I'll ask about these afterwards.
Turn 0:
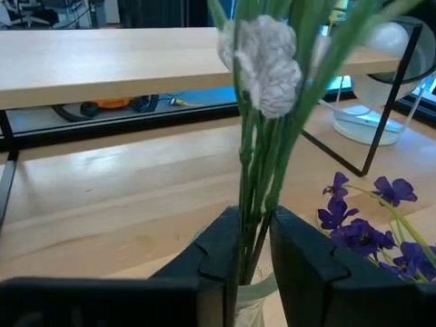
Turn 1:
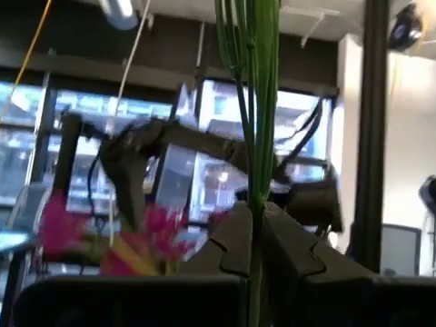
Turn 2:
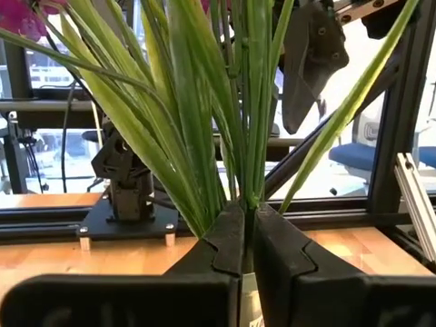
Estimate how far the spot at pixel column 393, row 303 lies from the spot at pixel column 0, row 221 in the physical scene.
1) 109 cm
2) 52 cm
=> 2) 52 cm
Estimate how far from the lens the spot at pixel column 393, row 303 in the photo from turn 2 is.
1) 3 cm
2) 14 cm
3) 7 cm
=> 1) 3 cm
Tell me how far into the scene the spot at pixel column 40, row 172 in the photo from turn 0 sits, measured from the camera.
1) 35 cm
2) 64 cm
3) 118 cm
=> 1) 35 cm
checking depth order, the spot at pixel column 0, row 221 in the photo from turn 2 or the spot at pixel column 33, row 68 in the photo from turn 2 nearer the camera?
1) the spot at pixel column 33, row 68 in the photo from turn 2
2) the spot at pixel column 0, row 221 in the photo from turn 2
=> 2) the spot at pixel column 0, row 221 in the photo from turn 2
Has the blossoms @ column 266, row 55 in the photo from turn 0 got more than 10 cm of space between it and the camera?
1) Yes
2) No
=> 2) No
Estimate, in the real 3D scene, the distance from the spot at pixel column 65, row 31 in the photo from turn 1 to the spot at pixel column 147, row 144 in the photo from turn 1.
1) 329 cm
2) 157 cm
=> 1) 329 cm
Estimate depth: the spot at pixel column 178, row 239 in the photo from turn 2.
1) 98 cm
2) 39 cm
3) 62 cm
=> 2) 39 cm
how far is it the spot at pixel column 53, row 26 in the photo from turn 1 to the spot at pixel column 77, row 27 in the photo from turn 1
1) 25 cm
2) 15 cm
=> 1) 25 cm
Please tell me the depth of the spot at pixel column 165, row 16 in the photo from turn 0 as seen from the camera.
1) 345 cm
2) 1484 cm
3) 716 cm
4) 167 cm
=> 1) 345 cm
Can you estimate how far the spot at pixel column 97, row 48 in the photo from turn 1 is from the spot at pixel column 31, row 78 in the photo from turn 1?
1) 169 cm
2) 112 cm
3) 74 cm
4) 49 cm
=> 3) 74 cm
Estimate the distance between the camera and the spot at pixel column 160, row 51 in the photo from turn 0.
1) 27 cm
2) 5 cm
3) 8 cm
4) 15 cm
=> 1) 27 cm
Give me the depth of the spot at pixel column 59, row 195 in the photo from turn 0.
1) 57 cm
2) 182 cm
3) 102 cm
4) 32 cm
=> 4) 32 cm
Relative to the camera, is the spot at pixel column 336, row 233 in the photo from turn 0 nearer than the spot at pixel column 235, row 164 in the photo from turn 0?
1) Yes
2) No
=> 1) Yes
